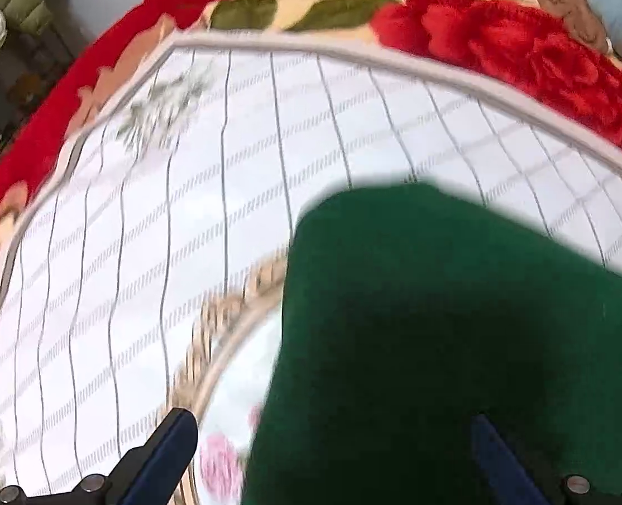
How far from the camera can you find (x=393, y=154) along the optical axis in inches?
11.52

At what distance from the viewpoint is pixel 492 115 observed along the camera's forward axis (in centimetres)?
31.3

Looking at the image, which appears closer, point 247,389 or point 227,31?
point 247,389

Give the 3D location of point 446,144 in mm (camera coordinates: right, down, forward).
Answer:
(123, -105, 294)

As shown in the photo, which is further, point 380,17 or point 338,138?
point 380,17

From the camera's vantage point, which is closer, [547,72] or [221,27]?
[547,72]

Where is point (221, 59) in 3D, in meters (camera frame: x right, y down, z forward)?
(-0.122, -0.264, 0.401)

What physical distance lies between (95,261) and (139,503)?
287mm

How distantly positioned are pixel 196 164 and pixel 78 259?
154 millimetres

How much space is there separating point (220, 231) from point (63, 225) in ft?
0.694

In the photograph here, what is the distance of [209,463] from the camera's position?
0.691 feet

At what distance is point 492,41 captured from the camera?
0.383 m

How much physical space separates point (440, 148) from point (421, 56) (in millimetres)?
171

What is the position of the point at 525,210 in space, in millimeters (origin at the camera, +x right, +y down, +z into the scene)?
(184, -44, 259)

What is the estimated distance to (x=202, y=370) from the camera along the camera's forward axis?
235 mm

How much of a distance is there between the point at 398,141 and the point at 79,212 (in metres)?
0.340

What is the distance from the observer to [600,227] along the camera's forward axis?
24.5 centimetres

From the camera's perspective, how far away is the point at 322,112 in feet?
1.063

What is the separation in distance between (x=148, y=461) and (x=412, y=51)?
46.8cm

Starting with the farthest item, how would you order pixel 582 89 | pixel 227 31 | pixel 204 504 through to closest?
pixel 227 31
pixel 582 89
pixel 204 504

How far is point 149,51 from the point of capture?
0.448 meters

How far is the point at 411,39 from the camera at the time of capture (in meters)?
0.386

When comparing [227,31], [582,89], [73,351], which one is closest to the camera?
[73,351]
